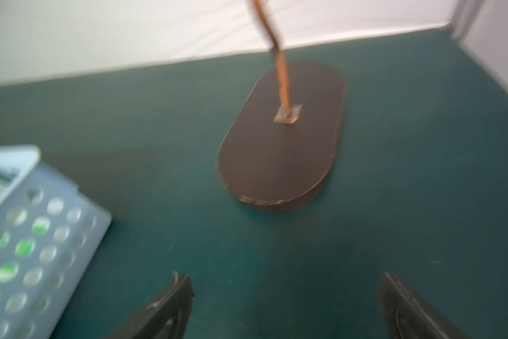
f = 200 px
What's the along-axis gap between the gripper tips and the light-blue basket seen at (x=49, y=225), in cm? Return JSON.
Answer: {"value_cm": 5.4}
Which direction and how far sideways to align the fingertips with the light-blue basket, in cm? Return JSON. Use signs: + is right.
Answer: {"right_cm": -17.6}
